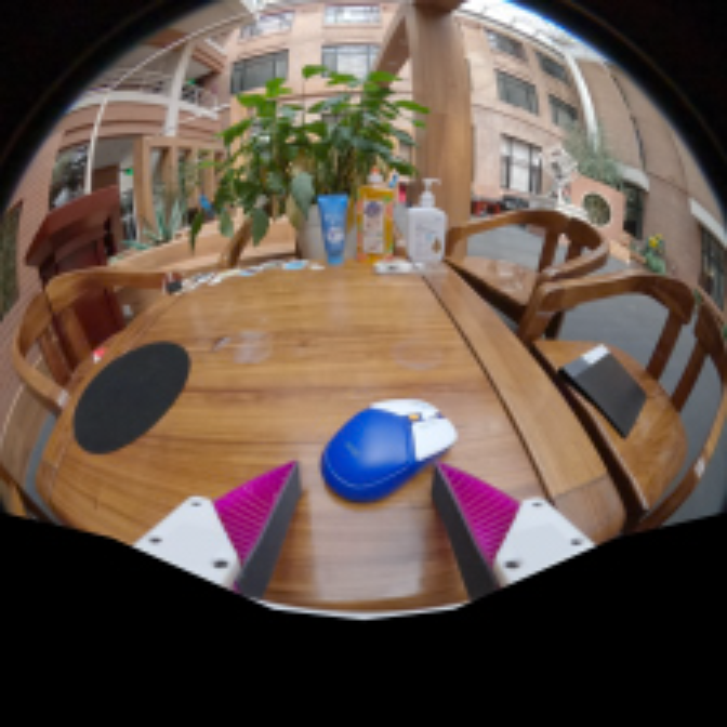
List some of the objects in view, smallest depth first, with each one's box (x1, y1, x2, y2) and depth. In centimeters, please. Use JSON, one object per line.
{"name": "blue computer mouse", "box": [321, 399, 458, 503], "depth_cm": 18.3}
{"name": "yellow bottle", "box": [357, 169, 396, 263], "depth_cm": 52.0}
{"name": "blue tube", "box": [318, 195, 347, 266], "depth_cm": 53.6}
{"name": "white pump bottle", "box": [406, 179, 448, 263], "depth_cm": 56.5}
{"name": "wooden chair", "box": [445, 208, 610, 321], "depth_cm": 95.4}

